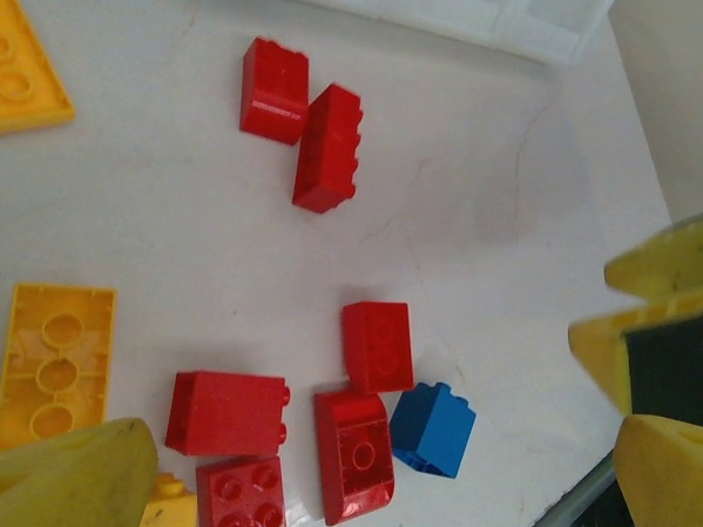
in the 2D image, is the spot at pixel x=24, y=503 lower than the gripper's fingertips yes
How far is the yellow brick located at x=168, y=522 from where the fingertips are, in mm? 117
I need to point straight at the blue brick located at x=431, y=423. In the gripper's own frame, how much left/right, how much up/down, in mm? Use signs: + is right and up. [27, -107]
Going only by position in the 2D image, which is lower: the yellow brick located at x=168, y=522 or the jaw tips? the yellow brick located at x=168, y=522
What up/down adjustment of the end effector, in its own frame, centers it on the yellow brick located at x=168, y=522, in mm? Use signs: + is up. -80
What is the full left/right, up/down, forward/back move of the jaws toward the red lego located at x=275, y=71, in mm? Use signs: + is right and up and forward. [-56, 61, 194]
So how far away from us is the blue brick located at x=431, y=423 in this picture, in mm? 243
